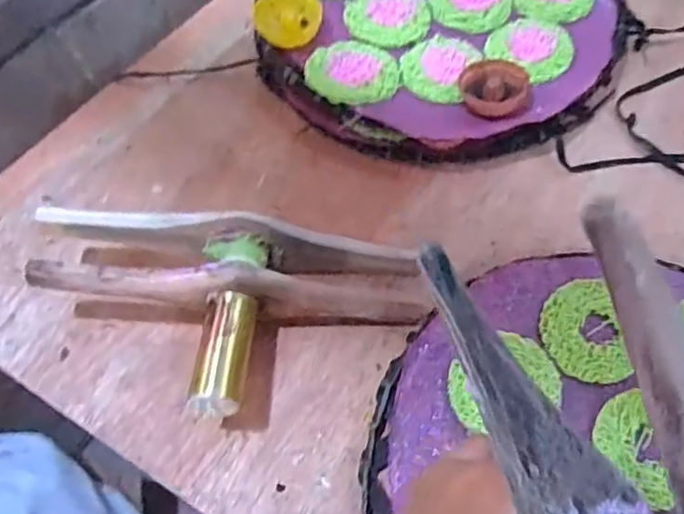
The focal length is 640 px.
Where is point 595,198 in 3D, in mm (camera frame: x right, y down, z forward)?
(220, -51, 522)

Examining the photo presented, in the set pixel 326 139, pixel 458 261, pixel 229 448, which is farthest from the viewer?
pixel 326 139

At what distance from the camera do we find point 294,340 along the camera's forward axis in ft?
1.642

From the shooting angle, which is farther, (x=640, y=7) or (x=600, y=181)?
(x=640, y=7)

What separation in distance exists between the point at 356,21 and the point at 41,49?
524 mm

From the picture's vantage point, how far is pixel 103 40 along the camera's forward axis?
101.3 cm

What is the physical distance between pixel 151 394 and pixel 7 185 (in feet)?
0.822

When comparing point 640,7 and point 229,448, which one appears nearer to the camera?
point 229,448

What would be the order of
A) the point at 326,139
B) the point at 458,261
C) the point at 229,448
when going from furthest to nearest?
1. the point at 326,139
2. the point at 458,261
3. the point at 229,448

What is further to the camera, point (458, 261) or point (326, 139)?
point (326, 139)

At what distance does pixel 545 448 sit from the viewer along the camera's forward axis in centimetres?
20.7

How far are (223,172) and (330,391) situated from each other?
0.744 feet

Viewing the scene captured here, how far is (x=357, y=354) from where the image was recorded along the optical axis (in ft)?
1.590

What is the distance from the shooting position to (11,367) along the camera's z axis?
51.7 cm

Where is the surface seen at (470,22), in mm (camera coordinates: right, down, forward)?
(128, -228, 607)

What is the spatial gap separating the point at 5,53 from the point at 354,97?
566mm

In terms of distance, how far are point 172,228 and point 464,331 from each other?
0.339 metres

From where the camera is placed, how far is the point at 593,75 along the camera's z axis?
0.550m

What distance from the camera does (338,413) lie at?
18.47 inches

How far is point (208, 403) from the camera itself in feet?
1.403

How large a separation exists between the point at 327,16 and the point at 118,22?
527 millimetres

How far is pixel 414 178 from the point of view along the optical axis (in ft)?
1.846

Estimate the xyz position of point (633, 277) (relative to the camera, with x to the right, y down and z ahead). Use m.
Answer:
(0.078, 0.006, 0.160)
